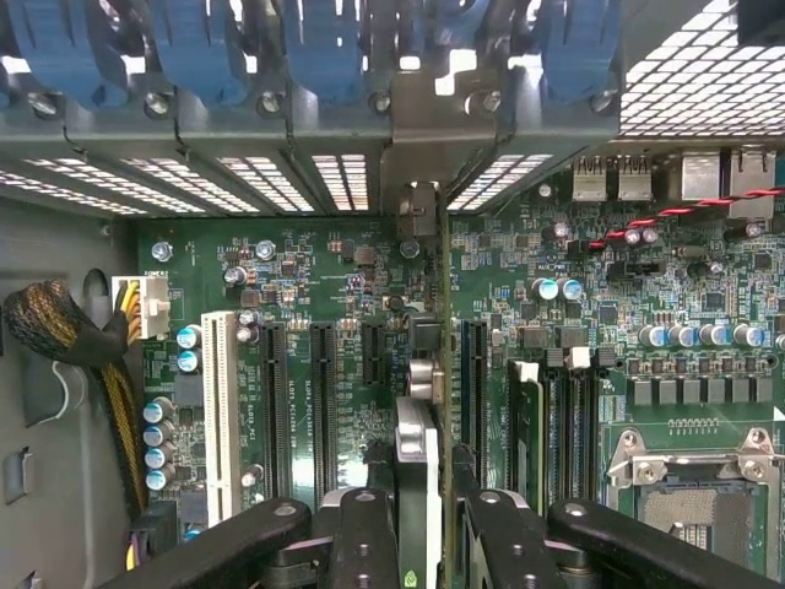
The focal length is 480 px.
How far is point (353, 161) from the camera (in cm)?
10.9
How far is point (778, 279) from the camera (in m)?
0.204
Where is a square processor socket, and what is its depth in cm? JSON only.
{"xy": [699, 479], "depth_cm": 20.5}
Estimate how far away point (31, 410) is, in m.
0.144
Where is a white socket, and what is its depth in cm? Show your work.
Pixel: (220, 412)
Edges: (205, 418), (238, 417)
Apparent span = √((238 - 205)² + (418 - 417)²) = 33 px
Physical span ≈ 1.3 cm
Distance from the camera = focal length · physical span / apparent span = 480 · 1.3 / 33 = 18.9 cm
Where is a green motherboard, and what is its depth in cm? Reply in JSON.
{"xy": [330, 276], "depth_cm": 19.9}
